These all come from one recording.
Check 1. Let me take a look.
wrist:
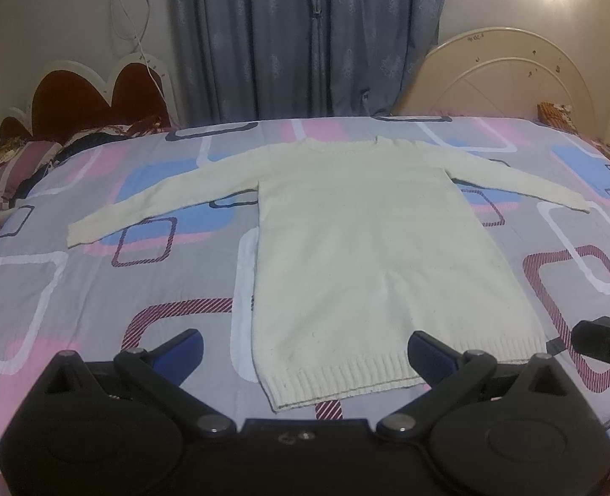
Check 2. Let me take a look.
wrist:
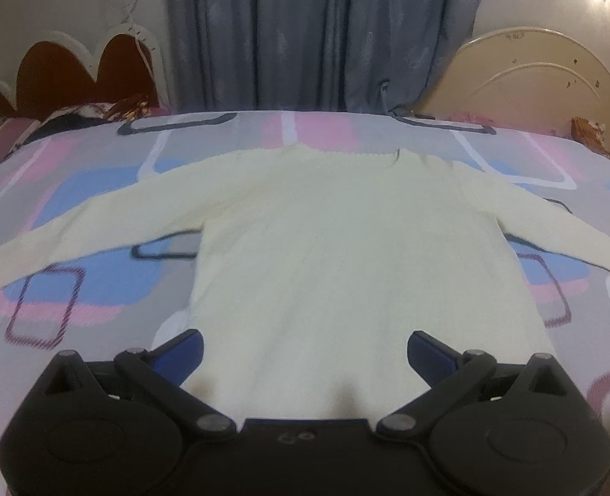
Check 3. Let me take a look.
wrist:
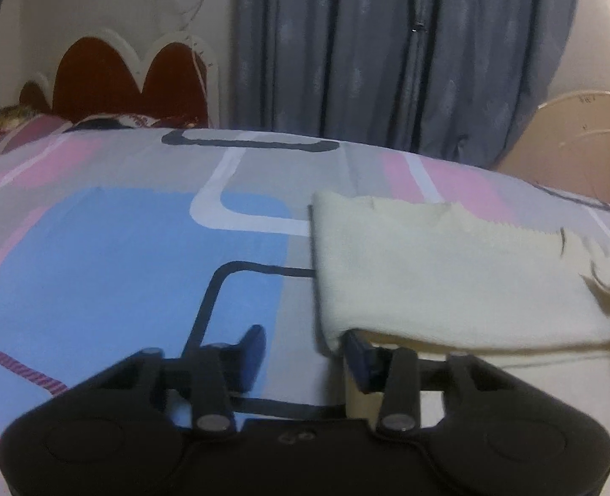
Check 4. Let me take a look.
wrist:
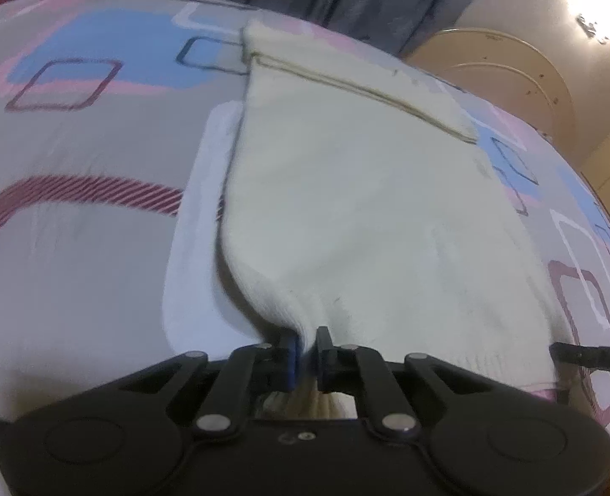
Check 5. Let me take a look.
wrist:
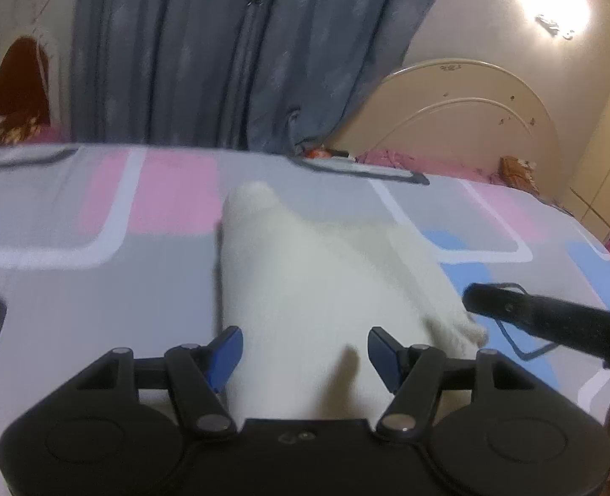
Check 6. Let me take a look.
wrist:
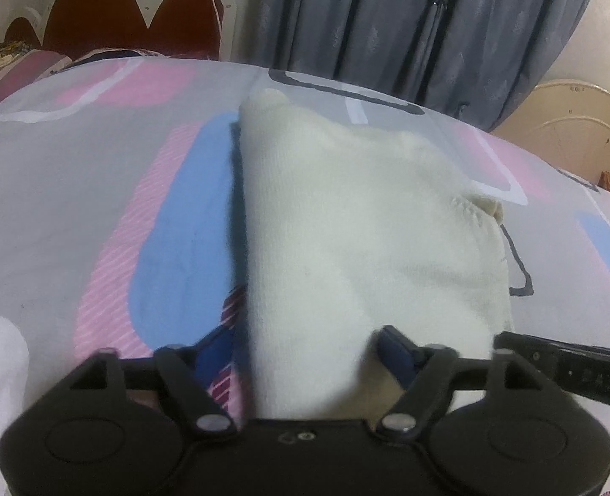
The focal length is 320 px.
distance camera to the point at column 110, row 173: 20.6 centimeters
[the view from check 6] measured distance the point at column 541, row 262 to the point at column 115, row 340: 36.2 centimeters
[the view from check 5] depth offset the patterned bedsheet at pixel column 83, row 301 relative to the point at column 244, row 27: -73.3 centimeters
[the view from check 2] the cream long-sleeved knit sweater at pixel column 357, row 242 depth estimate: 32.0 centimeters
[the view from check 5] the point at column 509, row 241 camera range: 42.4 centimeters
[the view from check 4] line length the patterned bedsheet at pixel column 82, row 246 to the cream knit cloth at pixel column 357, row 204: 19.0 centimeters
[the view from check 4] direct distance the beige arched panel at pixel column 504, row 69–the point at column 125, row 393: 206.0 centimeters
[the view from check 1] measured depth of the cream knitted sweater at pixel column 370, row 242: 43.2 centimeters
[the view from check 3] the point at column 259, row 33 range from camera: 97.2 centimeters
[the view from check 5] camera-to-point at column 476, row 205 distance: 48.5 centimeters
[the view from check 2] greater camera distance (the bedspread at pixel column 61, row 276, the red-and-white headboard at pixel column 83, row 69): The red-and-white headboard
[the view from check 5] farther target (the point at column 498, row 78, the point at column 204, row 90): The point at column 498, row 78
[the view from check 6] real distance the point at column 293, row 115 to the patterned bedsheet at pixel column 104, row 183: 15.2 centimeters
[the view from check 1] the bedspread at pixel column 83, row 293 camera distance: 36.3 centimeters
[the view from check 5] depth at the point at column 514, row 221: 48.4 centimeters
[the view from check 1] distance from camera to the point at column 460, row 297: 36.5 centimeters
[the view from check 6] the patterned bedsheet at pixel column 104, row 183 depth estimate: 19.8 centimeters
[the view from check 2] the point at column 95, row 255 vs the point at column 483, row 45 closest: The point at column 95, row 255
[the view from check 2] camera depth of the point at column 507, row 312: 26.2 centimeters
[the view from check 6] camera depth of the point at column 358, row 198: 18.6 centimeters
